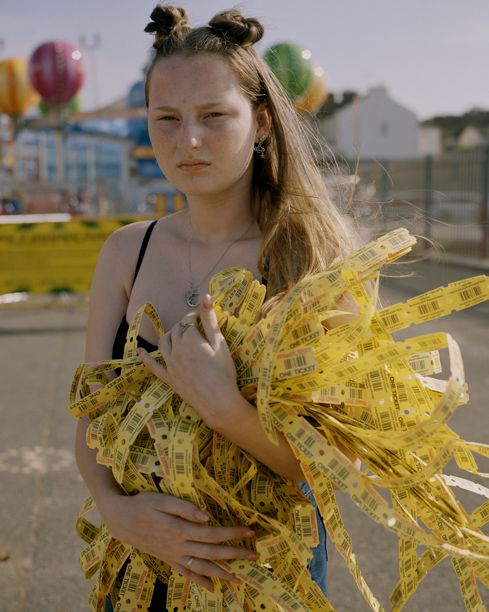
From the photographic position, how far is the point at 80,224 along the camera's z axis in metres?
8.68

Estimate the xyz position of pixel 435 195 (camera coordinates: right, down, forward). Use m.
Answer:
(4.59, -2.66, 14.50)

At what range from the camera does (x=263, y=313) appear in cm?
138

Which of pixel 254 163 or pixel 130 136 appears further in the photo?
pixel 130 136

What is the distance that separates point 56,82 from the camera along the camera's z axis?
14452mm

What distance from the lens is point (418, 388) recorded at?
1.32 m

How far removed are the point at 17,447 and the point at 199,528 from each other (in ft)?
11.7

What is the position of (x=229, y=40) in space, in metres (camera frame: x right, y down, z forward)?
(-0.04, -0.66, 1.51)

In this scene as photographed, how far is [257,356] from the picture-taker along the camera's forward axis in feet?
4.07

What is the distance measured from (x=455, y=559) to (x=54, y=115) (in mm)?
16472

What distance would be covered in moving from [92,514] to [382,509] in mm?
2887

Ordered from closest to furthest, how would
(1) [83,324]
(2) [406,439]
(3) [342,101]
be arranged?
(2) [406,439]
(1) [83,324]
(3) [342,101]

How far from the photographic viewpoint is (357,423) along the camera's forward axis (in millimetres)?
1261

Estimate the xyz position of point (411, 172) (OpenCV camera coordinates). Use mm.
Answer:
(5138, -4109, 18628)

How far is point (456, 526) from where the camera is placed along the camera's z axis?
1.29 meters

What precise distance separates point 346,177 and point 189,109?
0.73 metres

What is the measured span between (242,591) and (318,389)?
0.46 metres

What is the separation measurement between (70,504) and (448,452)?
3.06 meters

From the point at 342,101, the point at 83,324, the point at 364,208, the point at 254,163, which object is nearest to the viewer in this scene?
the point at 254,163

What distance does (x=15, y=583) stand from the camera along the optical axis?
2.90m

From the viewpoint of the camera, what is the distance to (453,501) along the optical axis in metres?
1.30

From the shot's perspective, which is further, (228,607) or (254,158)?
(254,158)
